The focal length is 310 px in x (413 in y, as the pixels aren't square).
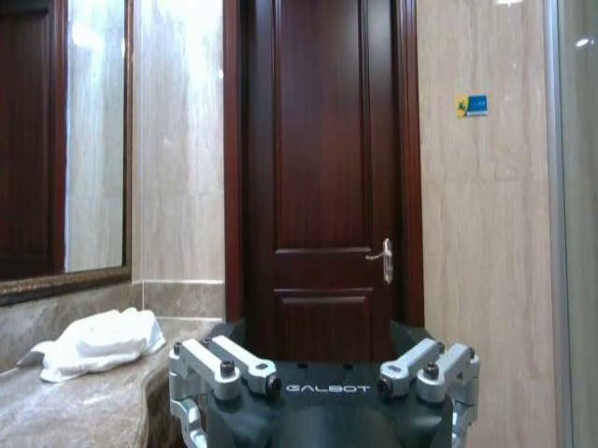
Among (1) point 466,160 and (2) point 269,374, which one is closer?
(2) point 269,374

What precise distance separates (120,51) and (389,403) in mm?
1505

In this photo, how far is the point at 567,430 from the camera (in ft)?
3.684

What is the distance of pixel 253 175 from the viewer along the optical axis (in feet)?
4.563

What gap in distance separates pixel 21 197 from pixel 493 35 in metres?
2.142

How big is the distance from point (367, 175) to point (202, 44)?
2.816 feet

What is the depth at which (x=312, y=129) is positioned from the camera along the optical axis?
1.380m

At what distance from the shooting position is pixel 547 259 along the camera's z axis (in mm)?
1191

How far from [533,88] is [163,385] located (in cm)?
155.4

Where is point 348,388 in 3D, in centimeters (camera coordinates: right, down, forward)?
(2.0, 5.5, 13.6)

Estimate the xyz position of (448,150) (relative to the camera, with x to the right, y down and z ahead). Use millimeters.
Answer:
(591, -232, 1236)

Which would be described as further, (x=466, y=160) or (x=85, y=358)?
(x=466, y=160)

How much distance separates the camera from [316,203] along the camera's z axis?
53.86 inches

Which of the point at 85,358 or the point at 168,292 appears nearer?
the point at 85,358

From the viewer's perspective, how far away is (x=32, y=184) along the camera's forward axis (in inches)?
54.90

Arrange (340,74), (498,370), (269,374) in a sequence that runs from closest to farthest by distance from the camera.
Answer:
(269,374) < (498,370) < (340,74)

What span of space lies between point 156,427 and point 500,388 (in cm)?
122.5

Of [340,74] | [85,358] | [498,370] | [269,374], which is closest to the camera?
[269,374]

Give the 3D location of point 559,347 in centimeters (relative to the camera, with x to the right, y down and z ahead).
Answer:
(98.9, 35.1, 116.6)

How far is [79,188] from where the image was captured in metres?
1.350

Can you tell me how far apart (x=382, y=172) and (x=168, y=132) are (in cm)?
95.7

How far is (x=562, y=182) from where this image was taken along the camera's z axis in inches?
46.35

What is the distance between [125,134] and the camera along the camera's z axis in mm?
1223
